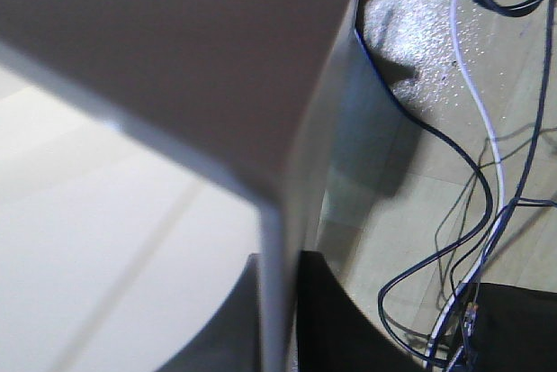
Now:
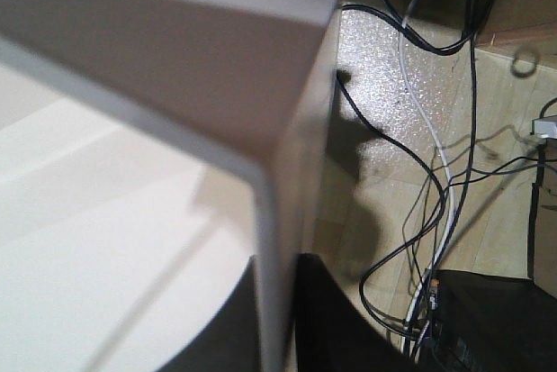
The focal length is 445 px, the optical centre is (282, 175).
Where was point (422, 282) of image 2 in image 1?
[455, 295]
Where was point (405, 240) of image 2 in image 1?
[437, 248]
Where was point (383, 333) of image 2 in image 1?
[402, 349]
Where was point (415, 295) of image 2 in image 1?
[444, 310]
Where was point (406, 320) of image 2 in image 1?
[431, 336]
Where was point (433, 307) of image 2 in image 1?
[468, 333]
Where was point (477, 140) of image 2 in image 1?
[542, 130]
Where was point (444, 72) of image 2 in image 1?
[510, 39]
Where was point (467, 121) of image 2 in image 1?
[532, 105]
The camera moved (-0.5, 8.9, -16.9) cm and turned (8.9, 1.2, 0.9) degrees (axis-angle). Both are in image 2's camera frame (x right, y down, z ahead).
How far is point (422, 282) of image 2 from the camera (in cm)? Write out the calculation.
Same point in image 1: (455, 295)
Lens distortion: small
With the camera's turn undone = (455, 295) rotated by (-8.9, -1.2, -0.9) degrees = (456, 369)
Shift in y = 369 − 282 = 87 px
Pixels from centre = 369 − 175 = 194 px
Depth = (focal length × move down − pixels from centre × move ahead) ÷ shift = (445 × 8.9 − 194 × (-16.9)) ÷ 87 = (3960.5 − (-3278.6)) ÷ 87 = 7239.1 ÷ 87 = 83.2 cm
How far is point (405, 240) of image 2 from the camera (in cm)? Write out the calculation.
Same point in image 1: (437, 248)
Lens distortion: small
With the camera's turn undone = (437, 248) rotated by (-8.9, -1.2, -0.9) degrees = (434, 318)
Shift in y = 318 − 240 = 78 px
Pixels from centre = 318 − 175 = 143 px
Depth = (focal length × move down − pixels from centre × move ahead) ÷ shift = (445 × 8.9 − 143 × (-16.9)) ÷ 78 = (3960.5 − (-2416.7)) ÷ 78 = 6377.2 ÷ 78 = 81.8 cm
